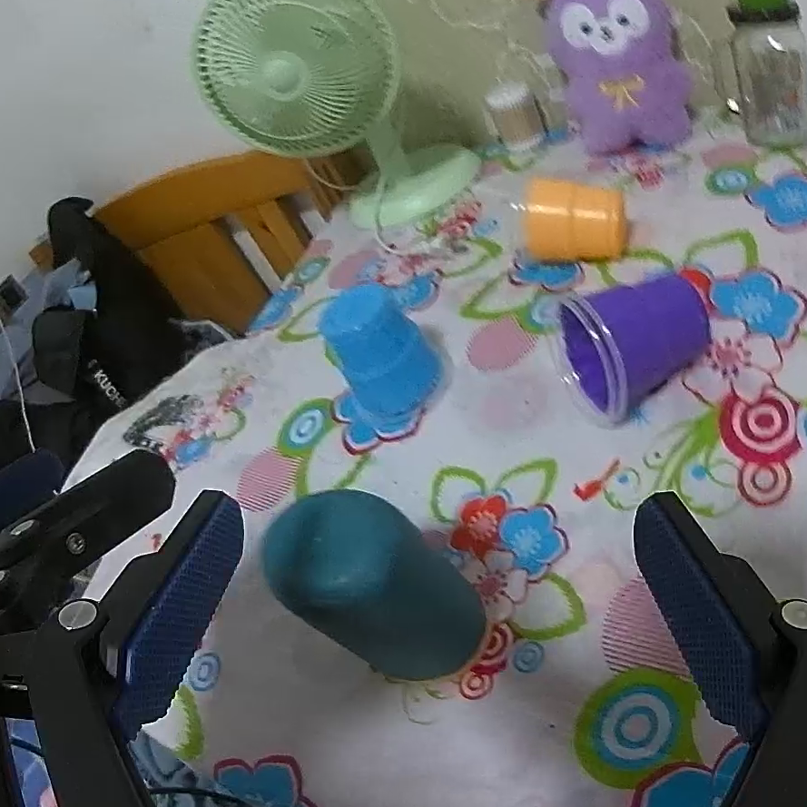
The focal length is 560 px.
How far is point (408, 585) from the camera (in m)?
0.191
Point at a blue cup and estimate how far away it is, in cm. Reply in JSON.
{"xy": [348, 560], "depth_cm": 18.3}
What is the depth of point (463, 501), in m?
0.314
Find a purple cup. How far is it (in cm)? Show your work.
Location: (630, 335)
Edges: (621, 286), (647, 394)
Span in the image = sqrt((647 - 621)^2 + (394 - 286)^2) = 111 px
Real span: about 6.0 cm
Depth = focal length * real span / span in the image = 560 * 6.0 / 111 = 30.3 cm
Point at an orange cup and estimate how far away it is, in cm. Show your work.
Location: (569, 220)
Edges: (575, 183), (575, 260)
Span in the image = 260 - 183 = 77 px
Real span: about 5.8 cm
Depth = focal length * real span / span in the image = 560 * 5.8 / 77 = 42.2 cm
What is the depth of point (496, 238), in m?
0.514
